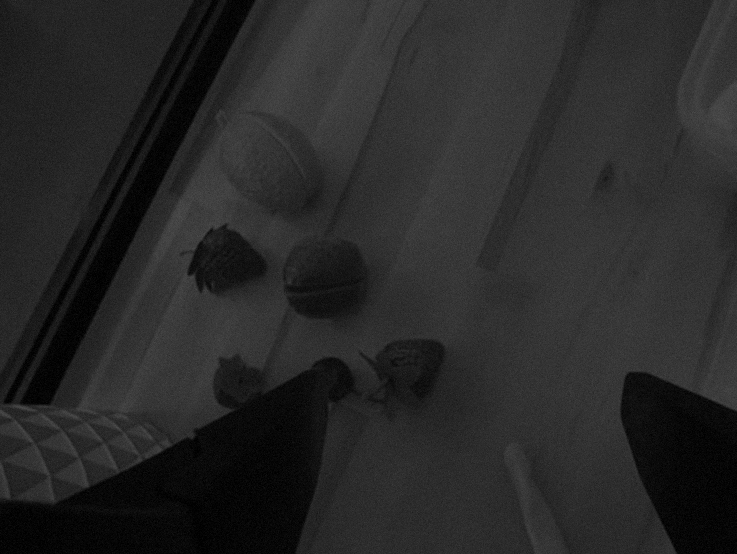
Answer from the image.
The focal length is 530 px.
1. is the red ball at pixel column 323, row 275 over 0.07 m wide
no
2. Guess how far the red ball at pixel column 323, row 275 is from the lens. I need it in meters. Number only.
0.267
